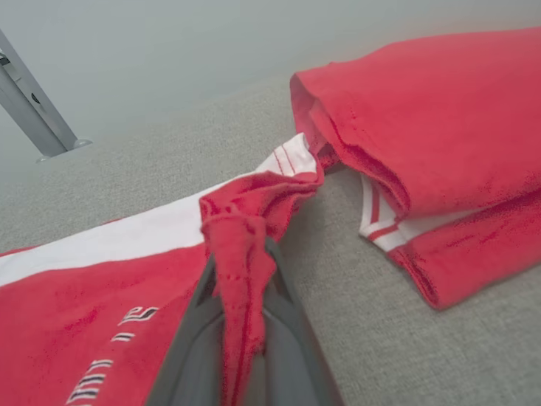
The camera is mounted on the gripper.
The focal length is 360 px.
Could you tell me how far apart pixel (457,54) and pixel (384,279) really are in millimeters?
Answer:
Roughly 147 millimeters.
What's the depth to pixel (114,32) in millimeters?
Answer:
Roughly 551 millimeters.
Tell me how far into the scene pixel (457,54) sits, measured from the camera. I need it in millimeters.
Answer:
Roughly 220 millimeters.
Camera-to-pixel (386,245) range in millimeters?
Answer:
Roughly 160 millimeters.
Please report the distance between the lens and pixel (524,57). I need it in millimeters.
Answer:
Roughly 200 millimeters.
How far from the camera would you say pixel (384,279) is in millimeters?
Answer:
Roughly 154 millimeters.
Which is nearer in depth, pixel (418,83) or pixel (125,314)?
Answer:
Pixel (125,314).
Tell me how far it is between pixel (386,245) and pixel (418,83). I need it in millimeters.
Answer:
Roughly 98 millimeters.
